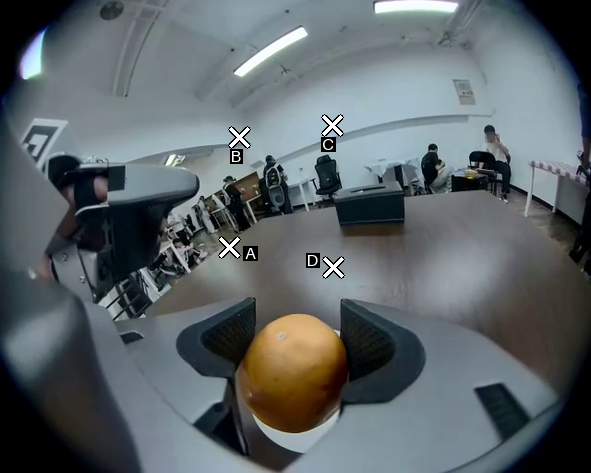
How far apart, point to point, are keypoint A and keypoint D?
approximately 56 cm
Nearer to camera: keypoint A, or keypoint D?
keypoint D
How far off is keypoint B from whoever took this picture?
approximately 313 cm
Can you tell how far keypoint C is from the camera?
approximately 269 cm
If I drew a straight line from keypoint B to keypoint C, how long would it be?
approximately 236 cm
